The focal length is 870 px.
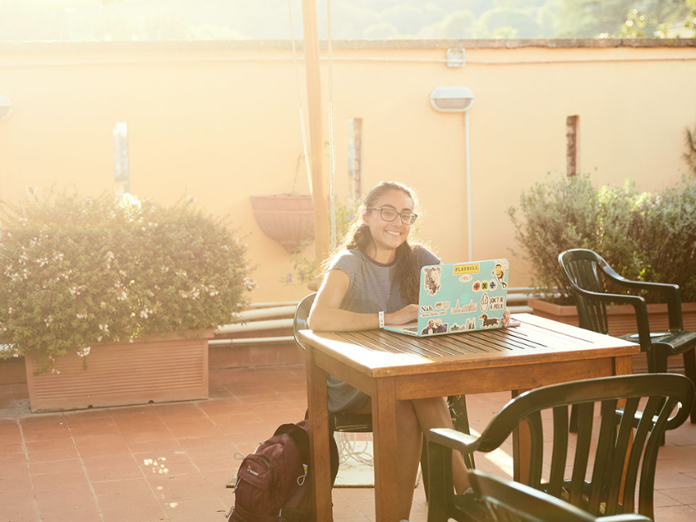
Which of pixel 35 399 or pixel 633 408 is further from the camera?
pixel 35 399

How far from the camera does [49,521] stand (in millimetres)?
3514

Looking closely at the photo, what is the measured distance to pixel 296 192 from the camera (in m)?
7.17

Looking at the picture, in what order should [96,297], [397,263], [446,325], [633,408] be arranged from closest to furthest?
[633,408] < [446,325] < [397,263] < [96,297]

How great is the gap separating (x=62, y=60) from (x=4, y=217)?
4.32ft

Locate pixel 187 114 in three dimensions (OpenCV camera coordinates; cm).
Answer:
(-130, -118, 700)

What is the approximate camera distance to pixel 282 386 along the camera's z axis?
19.7 ft

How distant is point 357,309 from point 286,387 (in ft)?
8.68

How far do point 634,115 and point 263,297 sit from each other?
144 inches

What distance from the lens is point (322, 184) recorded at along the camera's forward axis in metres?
4.29

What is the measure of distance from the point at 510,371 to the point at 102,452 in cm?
263

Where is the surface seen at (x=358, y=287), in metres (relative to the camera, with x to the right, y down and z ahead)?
(0.04, 0.10, 3.42)

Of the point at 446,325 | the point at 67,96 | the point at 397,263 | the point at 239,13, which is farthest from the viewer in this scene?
the point at 239,13

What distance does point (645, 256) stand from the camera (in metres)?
6.37

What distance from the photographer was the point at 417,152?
7412 millimetres

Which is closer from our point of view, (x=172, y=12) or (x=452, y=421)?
(x=452, y=421)

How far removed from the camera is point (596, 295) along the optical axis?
15.0ft

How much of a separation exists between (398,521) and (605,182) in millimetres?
5709

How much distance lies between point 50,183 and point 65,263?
6.25ft

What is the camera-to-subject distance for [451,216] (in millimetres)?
7494

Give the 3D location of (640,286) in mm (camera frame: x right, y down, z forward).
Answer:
(1633, 142, 4884)

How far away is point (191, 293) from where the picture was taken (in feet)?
17.7

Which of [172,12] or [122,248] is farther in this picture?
[172,12]
